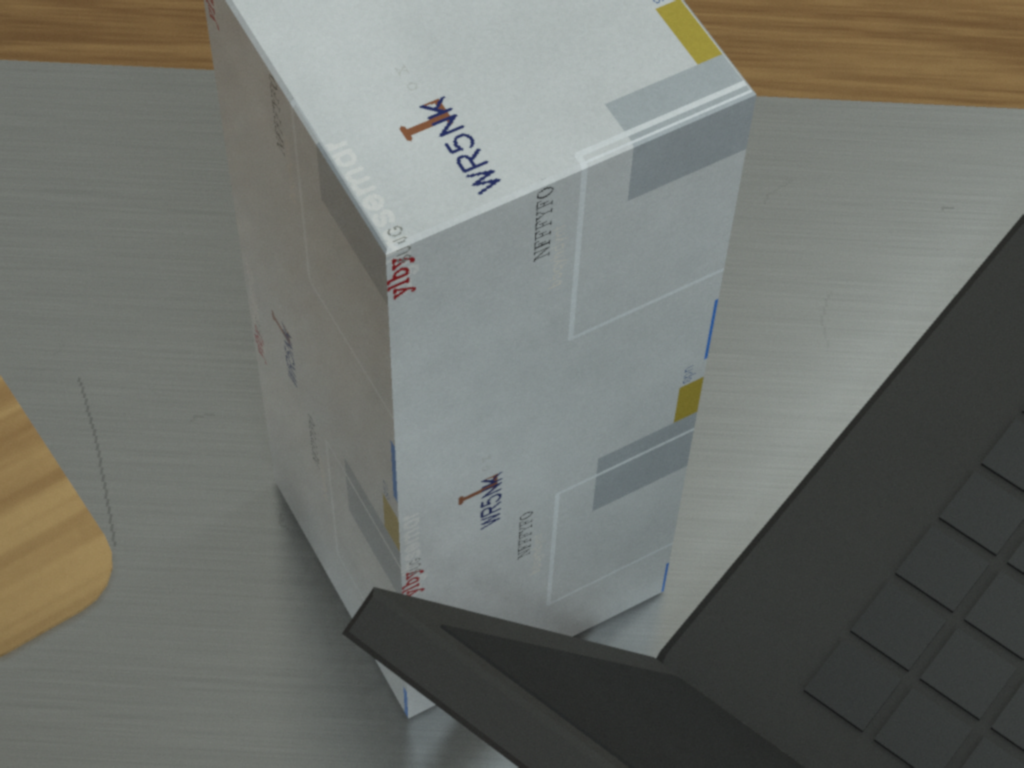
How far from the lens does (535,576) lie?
466 mm

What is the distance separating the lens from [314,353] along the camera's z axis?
1.370 feet

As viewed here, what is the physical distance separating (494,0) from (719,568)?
19.6 centimetres

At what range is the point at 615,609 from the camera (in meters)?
0.51

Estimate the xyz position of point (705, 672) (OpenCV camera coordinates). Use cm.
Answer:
(4.4, 6.6, 48.9)

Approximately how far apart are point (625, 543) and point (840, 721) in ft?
0.21

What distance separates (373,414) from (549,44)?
78mm

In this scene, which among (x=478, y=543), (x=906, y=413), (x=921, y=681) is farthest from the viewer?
(x=906, y=413)

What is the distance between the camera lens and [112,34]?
1.56 meters

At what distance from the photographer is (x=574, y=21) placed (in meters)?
0.36

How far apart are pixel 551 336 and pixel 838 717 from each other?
14.7 centimetres

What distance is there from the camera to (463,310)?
1.185ft

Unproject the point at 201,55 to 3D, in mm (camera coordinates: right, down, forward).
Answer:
(-224, -237, 1552)

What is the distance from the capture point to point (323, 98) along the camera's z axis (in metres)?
0.35

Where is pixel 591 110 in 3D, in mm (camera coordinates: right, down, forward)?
(13, -45, 351)

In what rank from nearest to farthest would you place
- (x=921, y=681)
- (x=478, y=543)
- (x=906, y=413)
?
(x=478, y=543)
(x=921, y=681)
(x=906, y=413)

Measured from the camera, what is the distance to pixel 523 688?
0.30 metres

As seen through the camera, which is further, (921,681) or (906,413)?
(906,413)

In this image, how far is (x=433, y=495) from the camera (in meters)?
0.41

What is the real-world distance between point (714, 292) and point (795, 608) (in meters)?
0.12

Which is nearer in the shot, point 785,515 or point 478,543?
point 478,543

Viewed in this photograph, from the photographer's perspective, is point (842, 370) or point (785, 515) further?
point (842, 370)

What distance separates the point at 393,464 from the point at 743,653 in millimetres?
132
